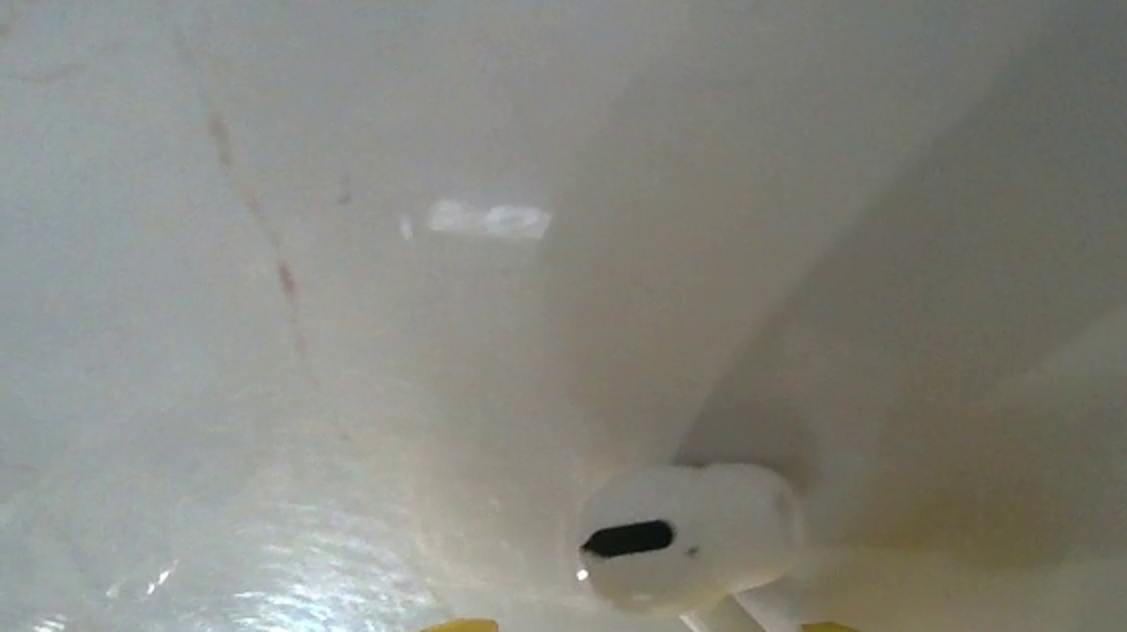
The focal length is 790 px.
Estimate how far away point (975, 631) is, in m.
0.086
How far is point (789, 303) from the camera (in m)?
0.069
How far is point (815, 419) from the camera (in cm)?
7.6
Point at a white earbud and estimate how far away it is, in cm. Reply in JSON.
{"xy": [677, 537], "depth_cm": 7.4}
